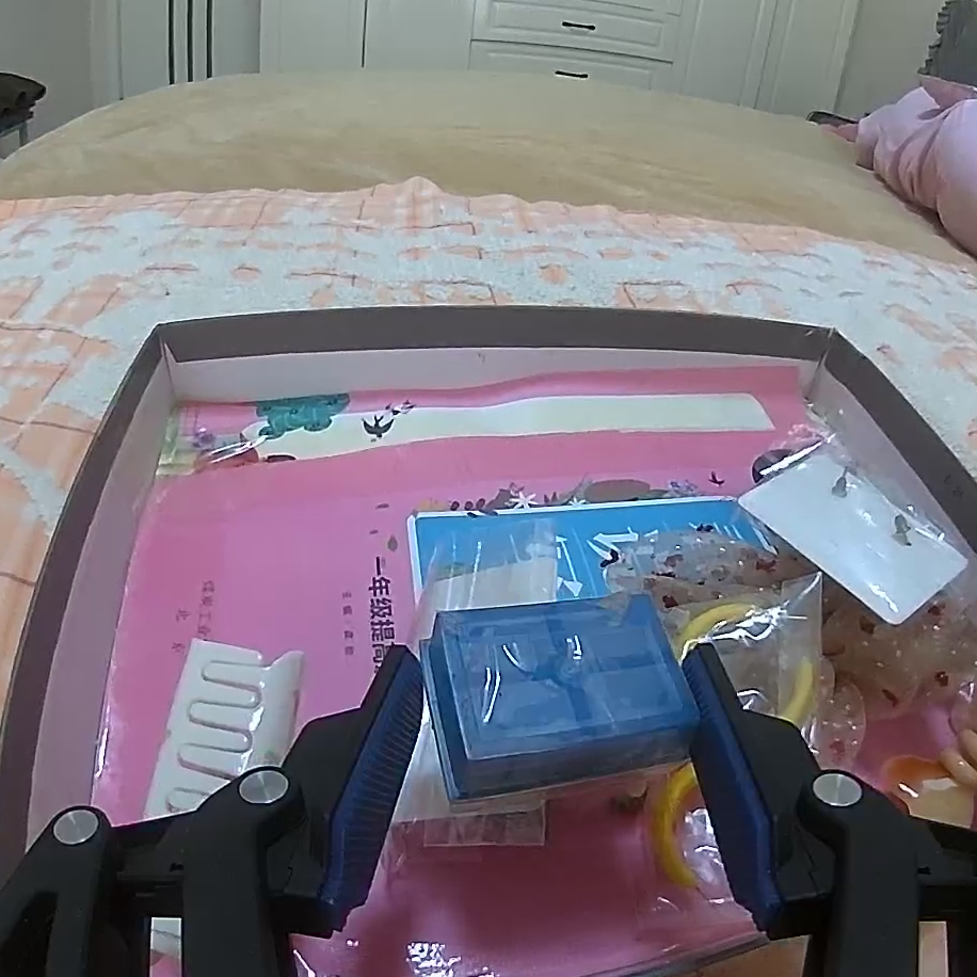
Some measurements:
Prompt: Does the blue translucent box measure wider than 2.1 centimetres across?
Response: Yes

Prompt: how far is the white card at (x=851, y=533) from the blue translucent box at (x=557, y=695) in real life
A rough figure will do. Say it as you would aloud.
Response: Eleven centimetres

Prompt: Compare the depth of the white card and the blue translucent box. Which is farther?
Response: The white card

